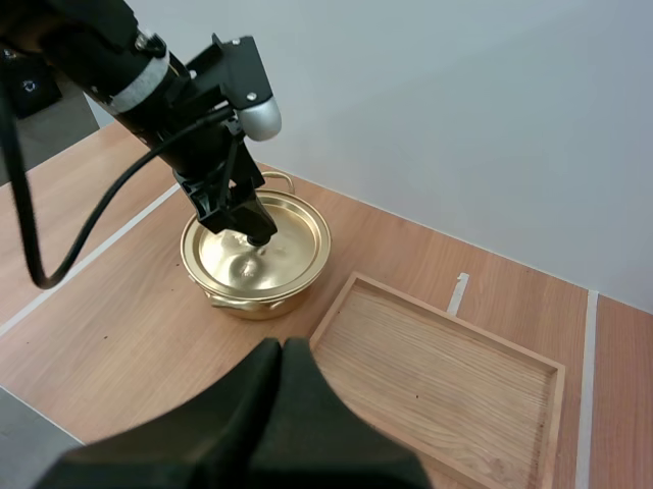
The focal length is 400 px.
Measured in 3D, the distance from the surface at x=191, y=252 to the wooden tray near x=439, y=378 is 30.6 centimeters.
From the surface at x=427, y=104 to the surface at x=396, y=409 it is 34.3 centimeters.
From the lens, the surface at x=427, y=104 is about 46.3 centimeters away.
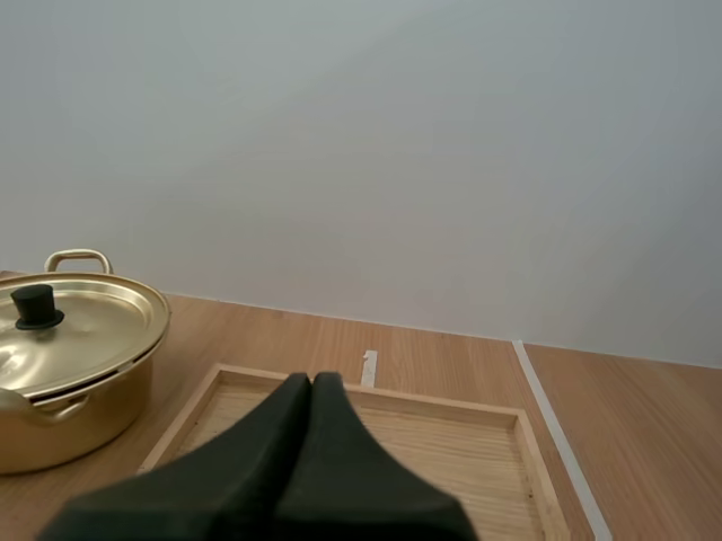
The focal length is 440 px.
Measured in 3D, the distance from the pot near x=68, y=351 to the wooden tray near x=474, y=451 is 29.2 centimeters.
From the surface at x=419, y=168 to the surface at x=639, y=351 it is 32.7 centimeters.
From the lens, the pot near x=68, y=351 is about 28.3 centimeters away.
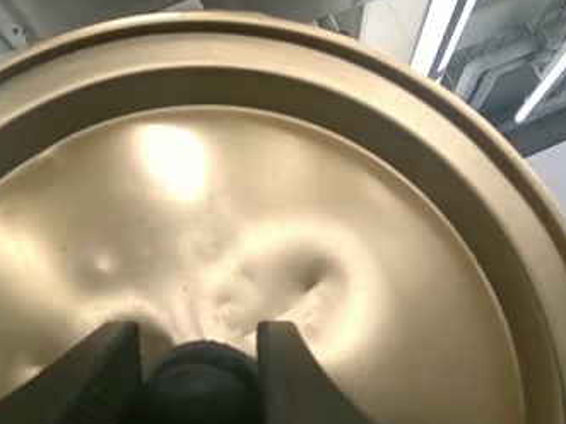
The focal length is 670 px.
Measured in 3D, the distance from the surface at x=435, y=21 to the surface at x=45, y=4 is 106.8 centimeters.
From the surface at x=527, y=65 to the surface at x=418, y=11 it is 91.4 centimeters.
From the lens, the surface at x=45, y=4 is about 161.0 centimeters away.
